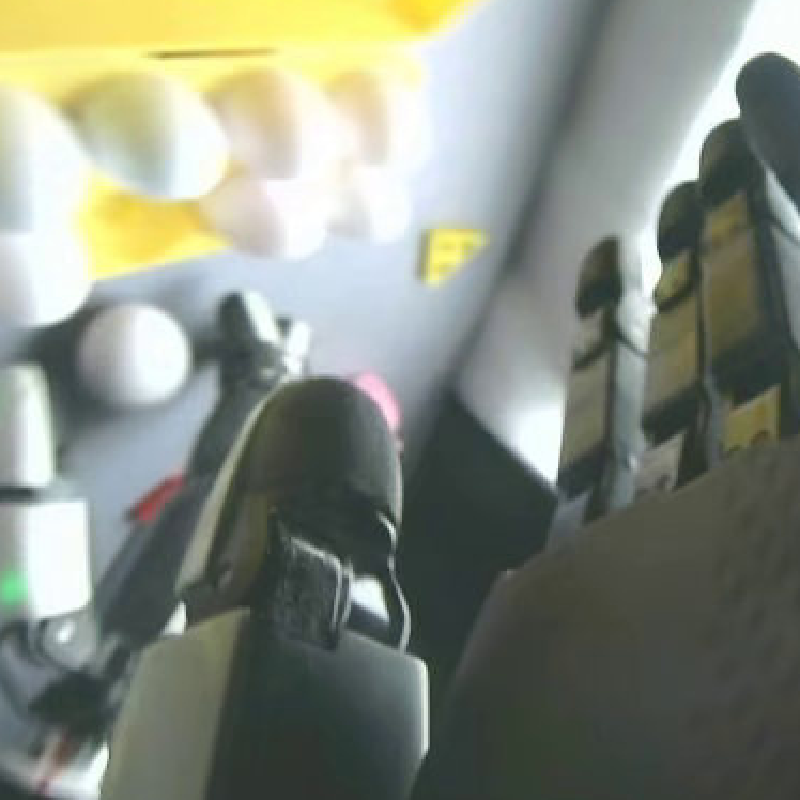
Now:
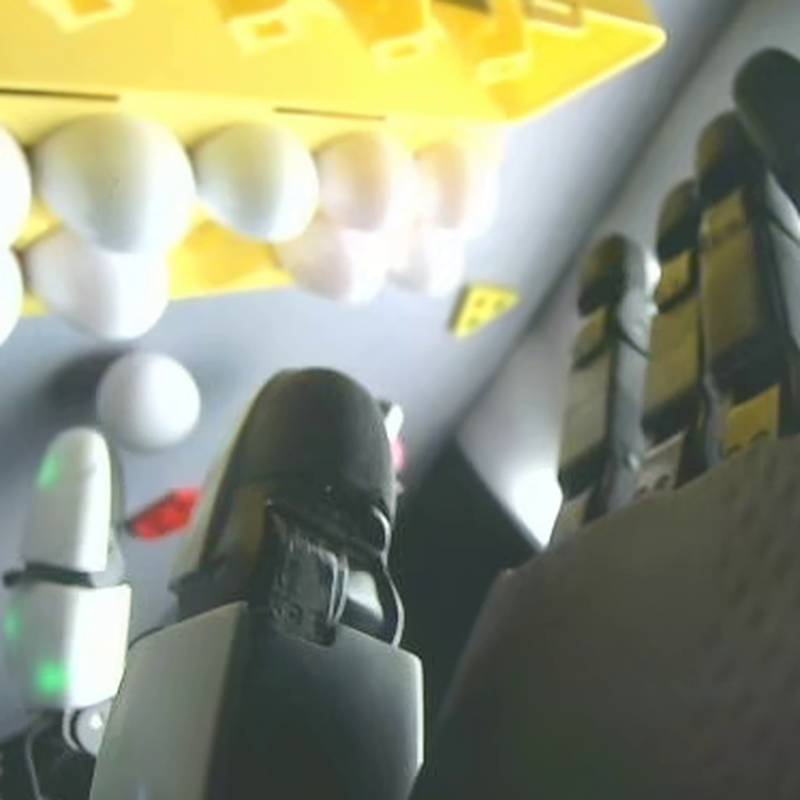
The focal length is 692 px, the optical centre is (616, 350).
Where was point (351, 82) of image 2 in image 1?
[230, 15]
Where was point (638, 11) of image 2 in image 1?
out of view
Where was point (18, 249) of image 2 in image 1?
out of view
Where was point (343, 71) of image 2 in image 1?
[217, 4]
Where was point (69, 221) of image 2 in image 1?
out of view
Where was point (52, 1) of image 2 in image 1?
out of view
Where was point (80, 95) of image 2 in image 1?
out of view
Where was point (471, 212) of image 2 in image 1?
[395, 142]
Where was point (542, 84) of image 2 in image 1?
out of view
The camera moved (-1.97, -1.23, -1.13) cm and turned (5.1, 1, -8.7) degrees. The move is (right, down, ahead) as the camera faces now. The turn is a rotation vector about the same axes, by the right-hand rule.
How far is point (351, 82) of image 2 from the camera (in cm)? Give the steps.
Match in image 1: (230, 15)
Lens distortion: small
Without the rotation = (230, 15) rotated by (-5.1, -1, 8.7) degrees = (279, 33)
Disparity in x = 279 − 351 = -72 px
Pixels from centre = 279 − 616 = -337 px
Depth = (focal length × move right − pixels from centre × move ahead) ÷ disparity = (692 × (-1.97) − (-337) × (-1.13)) ÷ (-72) = (-1363.24 − 380.81) ÷ (-72) = -1744.05 ÷ (-72) = 24.2 cm
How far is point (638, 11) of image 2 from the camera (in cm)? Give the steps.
Match in image 1: out of view, so can't triangulate
Estimated depth ≈ 22.9 cm
